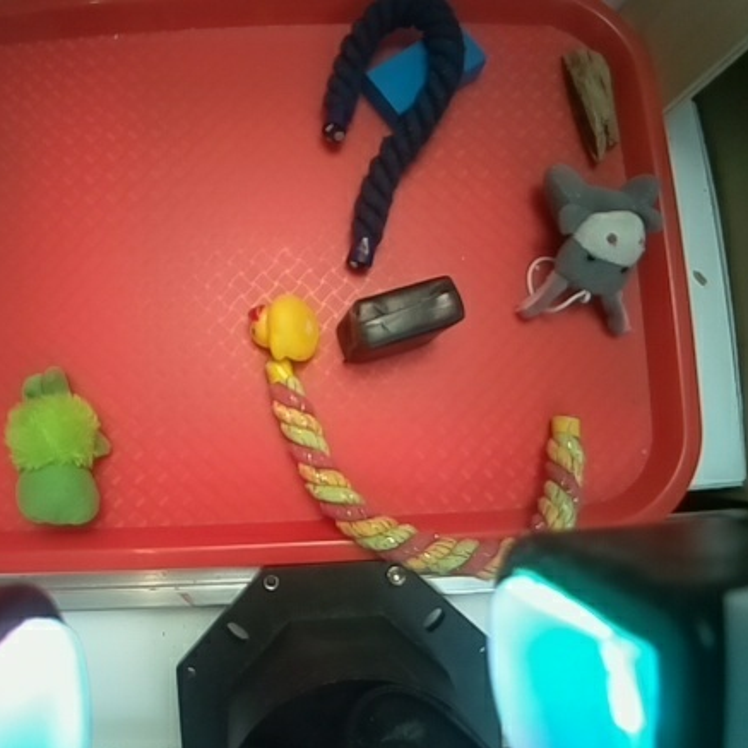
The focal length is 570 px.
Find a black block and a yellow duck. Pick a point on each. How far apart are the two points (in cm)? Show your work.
Black block: at (401, 319), depth ≈ 25.6 cm
Yellow duck: at (286, 329), depth ≈ 27.5 cm
Gap in the image plane ≈ 5.2 cm
Depth gap = 27.5 - 25.6 = 1.9 cm
Total distance = sqrt(gap in the image plane^2 + depth gap^2) = sqrt(5.2^2 + 1.9^2) = 5.5 cm
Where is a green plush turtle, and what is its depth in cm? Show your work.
Location: (55, 449)
Edges: (57, 368), (57, 526)
Apparent size = 526 - 368 = 158 px
True size ≈ 7.6 cm
Depth = focal length * true size / apparent size = 570 * 7.6 / 158 = 27.4 cm
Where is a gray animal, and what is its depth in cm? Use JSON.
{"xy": [599, 238], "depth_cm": 26.0}
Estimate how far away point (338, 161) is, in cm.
29.8
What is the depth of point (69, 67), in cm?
29.7
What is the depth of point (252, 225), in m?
0.29
